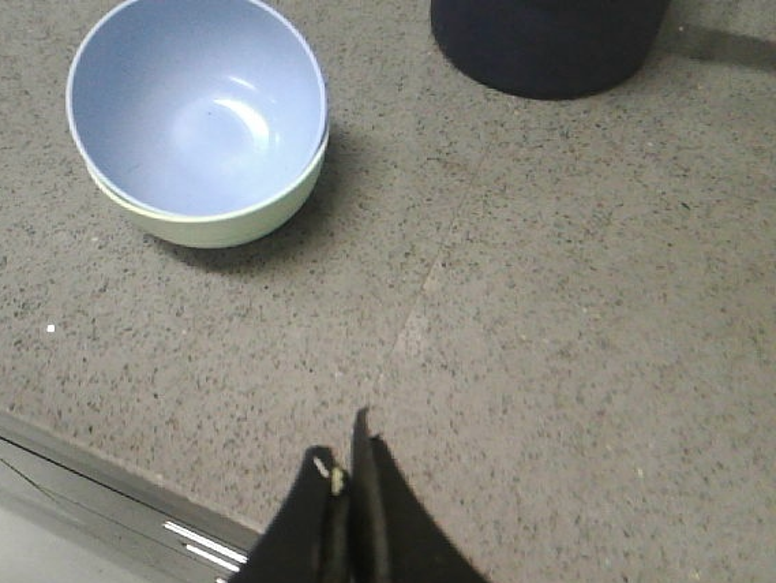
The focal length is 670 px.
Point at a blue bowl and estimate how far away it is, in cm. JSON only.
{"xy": [198, 96], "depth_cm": 39.7}
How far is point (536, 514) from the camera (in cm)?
30.9
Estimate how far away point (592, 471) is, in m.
0.32
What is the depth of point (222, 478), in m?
0.32
